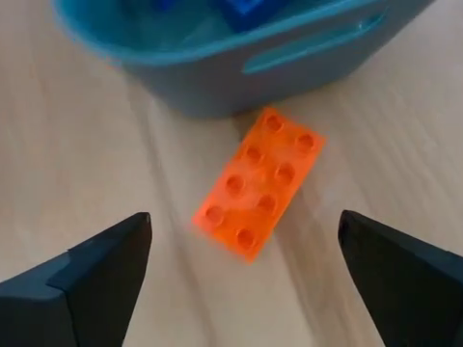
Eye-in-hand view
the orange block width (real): 3.2 centimetres.
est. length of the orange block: 6.3 centimetres.
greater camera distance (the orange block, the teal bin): The orange block.
